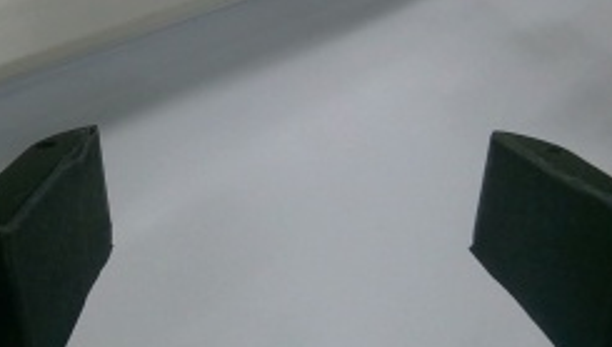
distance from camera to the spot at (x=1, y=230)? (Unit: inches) 2.6 in
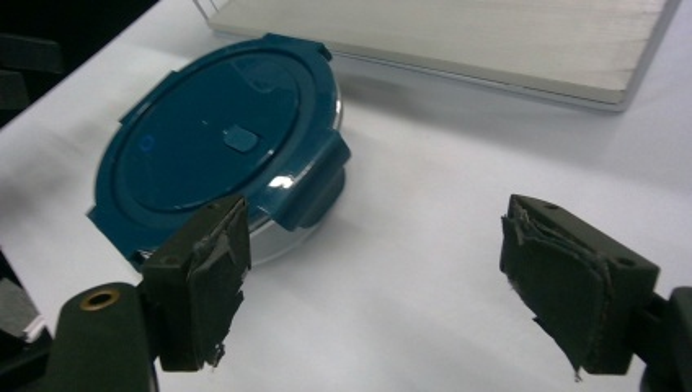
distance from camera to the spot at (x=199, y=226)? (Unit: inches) 3.2 in
